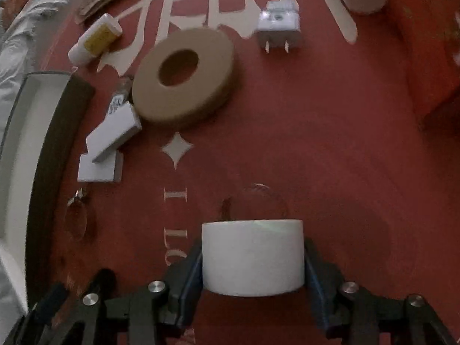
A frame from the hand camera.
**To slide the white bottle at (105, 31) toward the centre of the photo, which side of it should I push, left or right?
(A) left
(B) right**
(A) left

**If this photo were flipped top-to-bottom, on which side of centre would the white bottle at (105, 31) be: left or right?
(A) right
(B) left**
(B) left

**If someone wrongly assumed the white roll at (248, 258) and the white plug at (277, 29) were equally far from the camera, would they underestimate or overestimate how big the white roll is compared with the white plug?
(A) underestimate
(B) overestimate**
(B) overestimate

